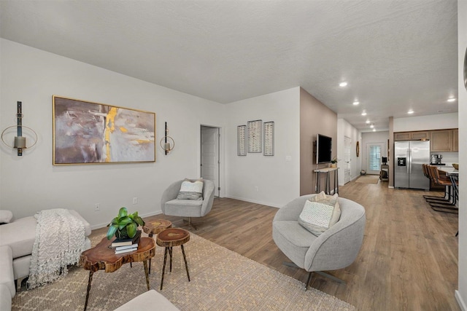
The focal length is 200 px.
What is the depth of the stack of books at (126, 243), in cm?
162.8
